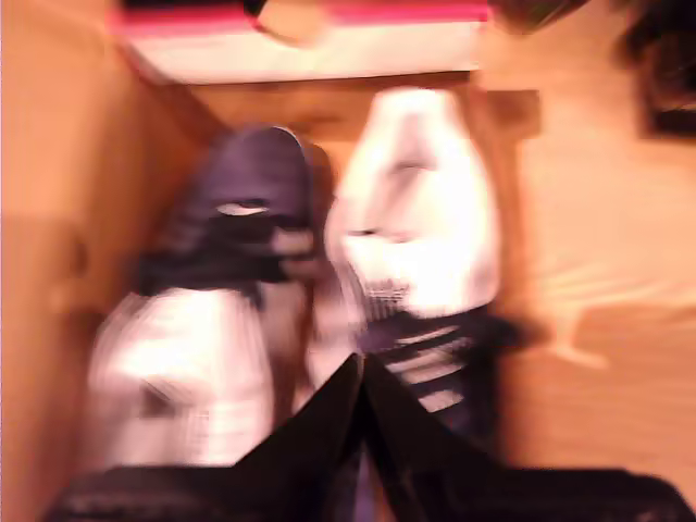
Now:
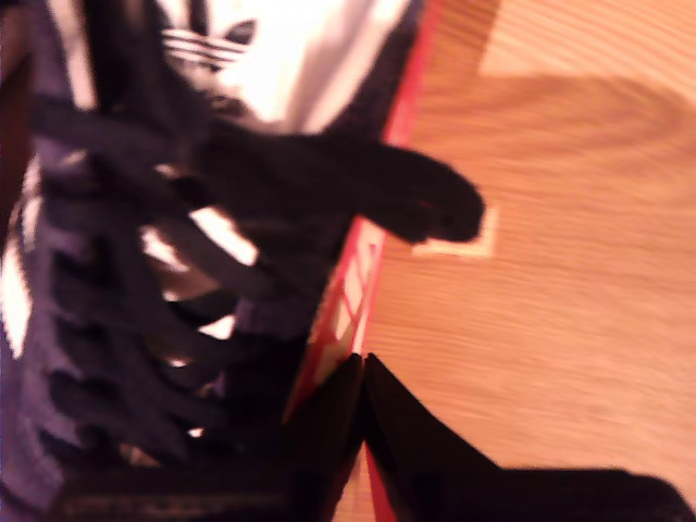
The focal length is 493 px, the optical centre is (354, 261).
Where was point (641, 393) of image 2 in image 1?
[649, 440]
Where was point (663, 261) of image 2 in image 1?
[642, 352]
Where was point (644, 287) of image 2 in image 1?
[633, 369]
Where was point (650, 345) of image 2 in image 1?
[647, 406]
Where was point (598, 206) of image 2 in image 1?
[591, 321]
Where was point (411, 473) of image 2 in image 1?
on the gripper
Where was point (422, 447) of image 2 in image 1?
on the gripper
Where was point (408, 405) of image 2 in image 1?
on the gripper
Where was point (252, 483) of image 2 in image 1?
on the gripper
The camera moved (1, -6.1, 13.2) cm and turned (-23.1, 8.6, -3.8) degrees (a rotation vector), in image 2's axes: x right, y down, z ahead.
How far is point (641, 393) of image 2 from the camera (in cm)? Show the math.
Same point in image 1: (649, 440)
Lens distortion: small
Without the rotation = (649, 440) rotated by (23.1, -8.6, 3.8) degrees = (537, 243)
Parallax in y = 243 - 393 = -150 px
Pixels from centre = 243 - 261 = -18 px
Depth = (focal length · move down - pixels from centre · move ahead) / parallax = (493 · (-6.1) - (-18) · 13.2) / (-150) = (-3007.3 - (-237.6)) / (-150) = -2769.7 / (-150) = 18.5 cm
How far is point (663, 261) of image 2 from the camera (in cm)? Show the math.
Same point in image 1: (642, 352)
Lens distortion: small
Without the rotation = (642, 352) rotated by (23.1, -8.6, 3.8) degrees = (550, 166)
Parallax in x = 550 - 663 = -113 px
Pixels from centre = 550 - 354 = 196 px
Depth = (focal length · move right - pixels from centre · move ahead) / parallax = (493 · 1 - 196 · 13.2) / (-113) = (493 - 2587.2) / (-113) = -2094.2 / (-113) = 18.5 cm
